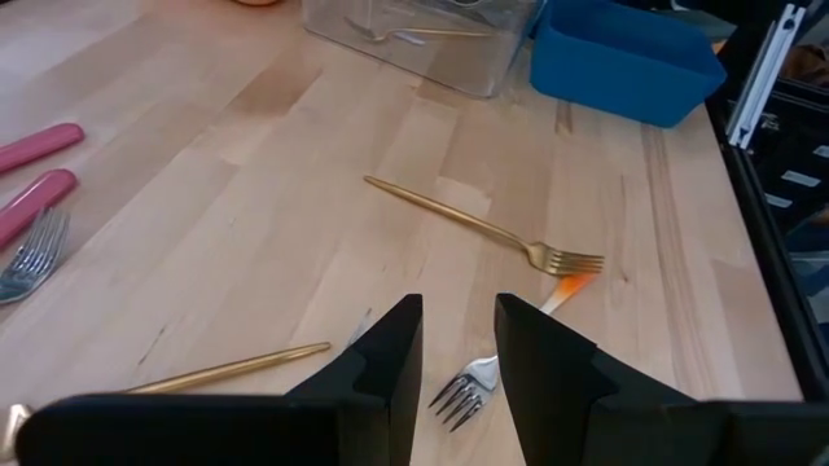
With pixel x growing to the right, is the x of the gold fork at (560, 263) minus the x of the silver fork at (33, 266) negative or positive?
Positive
Looking from the bottom of the picture upward, is the gold fork at (560, 263) seen later than the pink handle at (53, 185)?
No
Which way would a fan aimed from the gold fork at (560, 263) at the silver fork at (33, 266) push the air, left or right as seen by the camera?
Left
Camera's-eye view: which sideways move, left or right, would risk hitting the pink handle?
Left
Would it be wrong to say the pink handle is in the left half of the picture?
No
